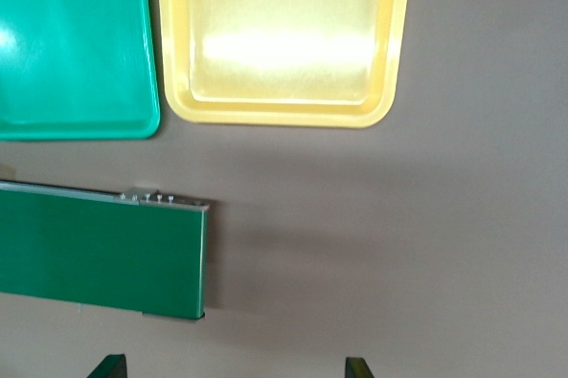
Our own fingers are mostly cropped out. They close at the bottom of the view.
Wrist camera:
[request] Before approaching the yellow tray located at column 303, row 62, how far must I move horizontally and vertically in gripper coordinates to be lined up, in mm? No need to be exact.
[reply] 60 to the right, then 225 up
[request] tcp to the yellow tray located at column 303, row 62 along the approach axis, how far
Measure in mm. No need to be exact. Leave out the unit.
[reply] 297
